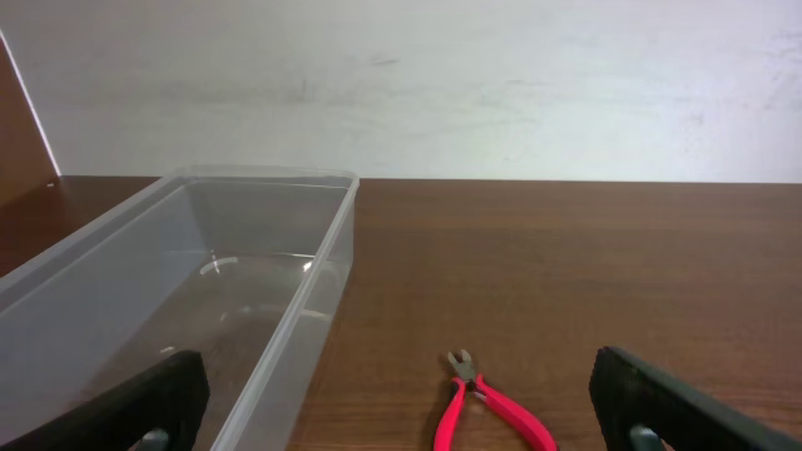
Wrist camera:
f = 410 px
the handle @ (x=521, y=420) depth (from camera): 265 millimeters
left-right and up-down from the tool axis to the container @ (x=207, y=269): left by 204 millimeters; down by 156 millimeters
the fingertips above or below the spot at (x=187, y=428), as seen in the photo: above
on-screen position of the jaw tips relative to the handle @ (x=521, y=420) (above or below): above
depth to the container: 424 millimeters
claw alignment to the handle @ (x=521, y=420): right by 78 millimeters; down by 158 millimeters
